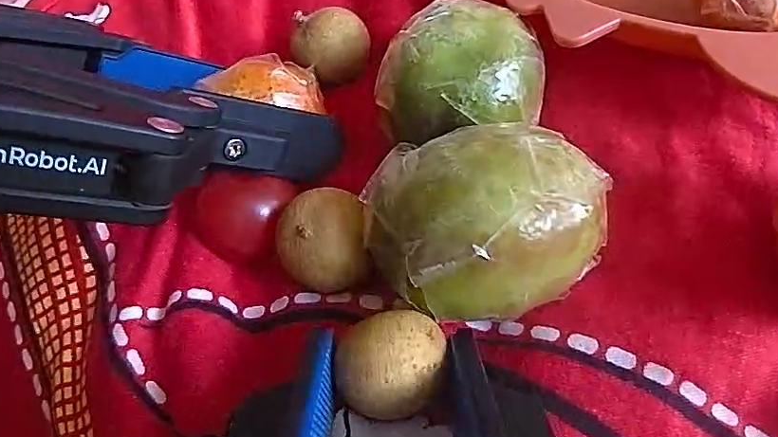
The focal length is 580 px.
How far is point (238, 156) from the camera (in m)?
0.136
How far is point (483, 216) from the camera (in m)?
0.109
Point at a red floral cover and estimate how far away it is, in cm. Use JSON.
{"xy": [29, 317], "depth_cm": 15.1}
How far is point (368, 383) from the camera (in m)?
0.108
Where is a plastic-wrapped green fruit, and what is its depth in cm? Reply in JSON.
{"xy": [483, 223], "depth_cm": 10.9}
